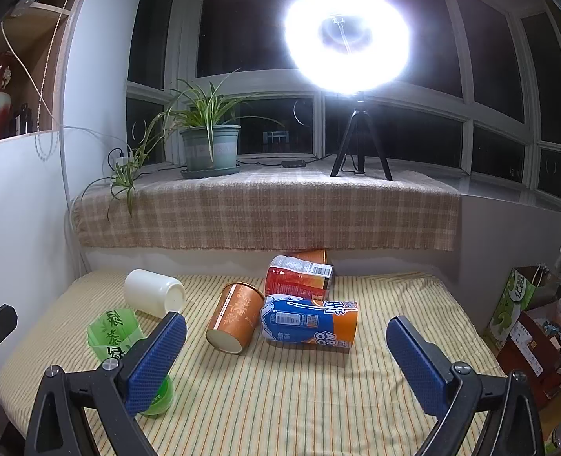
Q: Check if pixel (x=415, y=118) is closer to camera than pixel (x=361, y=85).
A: no
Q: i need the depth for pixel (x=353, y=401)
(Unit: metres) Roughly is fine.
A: Roughly 0.22 m.
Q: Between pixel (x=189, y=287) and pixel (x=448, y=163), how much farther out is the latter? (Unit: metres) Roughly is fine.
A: Approximately 0.65 m.
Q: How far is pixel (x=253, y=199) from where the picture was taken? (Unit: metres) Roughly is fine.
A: Maybe 0.44 m.
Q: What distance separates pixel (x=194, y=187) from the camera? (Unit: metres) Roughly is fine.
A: About 0.44 m.
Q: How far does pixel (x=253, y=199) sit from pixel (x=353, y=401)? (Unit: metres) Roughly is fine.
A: 0.36 m
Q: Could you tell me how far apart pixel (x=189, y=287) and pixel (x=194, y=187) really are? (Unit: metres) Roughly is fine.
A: ~0.20 m
